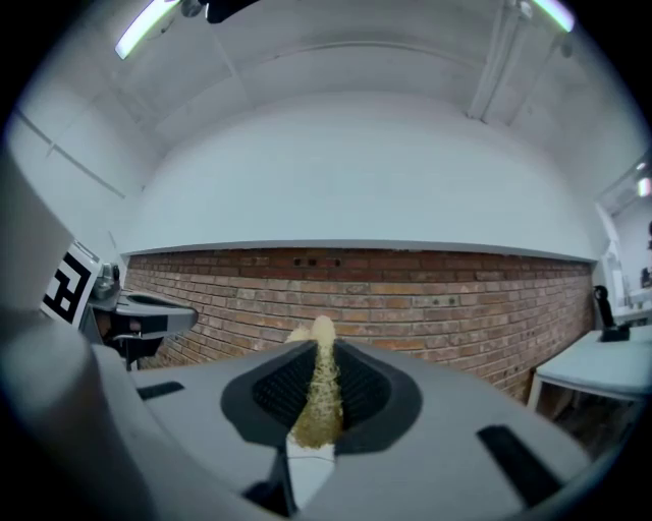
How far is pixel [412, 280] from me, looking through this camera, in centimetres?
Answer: Looks like 63.4 centimetres.
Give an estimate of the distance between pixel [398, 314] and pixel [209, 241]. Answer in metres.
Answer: approx 0.970 metres
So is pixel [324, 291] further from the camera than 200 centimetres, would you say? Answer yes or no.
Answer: No
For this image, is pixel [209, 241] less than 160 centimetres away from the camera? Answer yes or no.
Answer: Yes
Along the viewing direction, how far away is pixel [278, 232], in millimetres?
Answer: It's 626 millimetres away.
